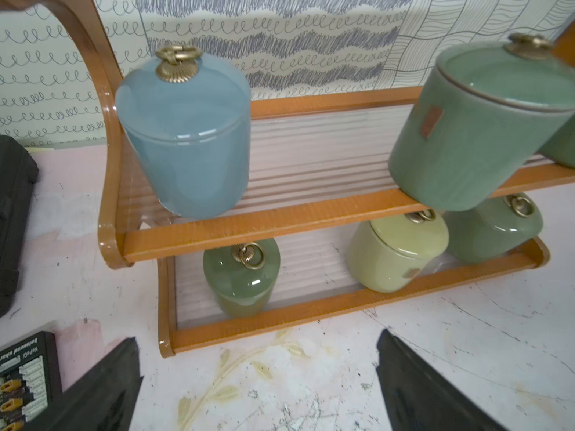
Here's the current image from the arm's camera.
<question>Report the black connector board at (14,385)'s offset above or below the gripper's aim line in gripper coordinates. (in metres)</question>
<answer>0.160 down</answer>
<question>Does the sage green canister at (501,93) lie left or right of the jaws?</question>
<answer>right</answer>
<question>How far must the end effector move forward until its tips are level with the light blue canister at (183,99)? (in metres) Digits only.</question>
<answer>0.072</answer>
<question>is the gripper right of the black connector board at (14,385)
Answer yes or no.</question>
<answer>yes</answer>
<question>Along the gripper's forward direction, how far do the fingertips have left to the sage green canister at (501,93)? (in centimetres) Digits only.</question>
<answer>8.4</answer>
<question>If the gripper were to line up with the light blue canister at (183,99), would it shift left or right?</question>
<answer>left</answer>
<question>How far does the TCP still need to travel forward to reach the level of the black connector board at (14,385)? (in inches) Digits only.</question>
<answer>3.1</answer>
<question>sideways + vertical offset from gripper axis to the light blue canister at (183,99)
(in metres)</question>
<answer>0.039 left / 0.079 up</answer>
